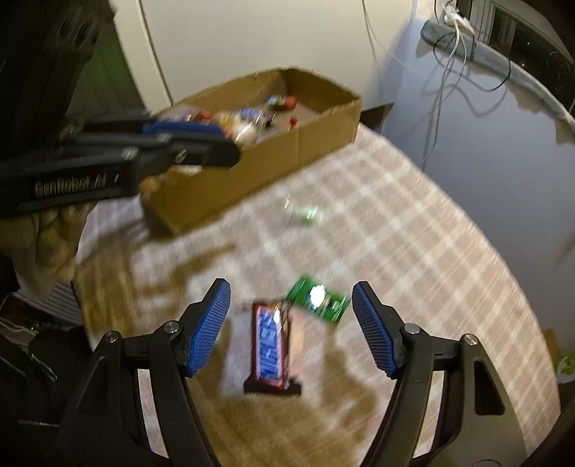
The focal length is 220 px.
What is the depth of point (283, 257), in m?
0.191
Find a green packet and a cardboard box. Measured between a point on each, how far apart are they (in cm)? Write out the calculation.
Green packet: pixel (326, 304), depth ≈ 16.4 cm
Cardboard box: pixel (184, 198), depth ≈ 17.4 cm
Offset in the image plane ≈ 14.6 cm
Depth offset = 17.4 − 16.4 = 1.0 cm
Distance = √(offset in the image plane² + depth offset²) = √(14.6² + 1.0²) = 14.6 cm
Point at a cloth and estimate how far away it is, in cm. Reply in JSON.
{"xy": [390, 229], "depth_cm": 19.9}
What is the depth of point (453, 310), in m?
0.152
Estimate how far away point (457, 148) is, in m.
0.464
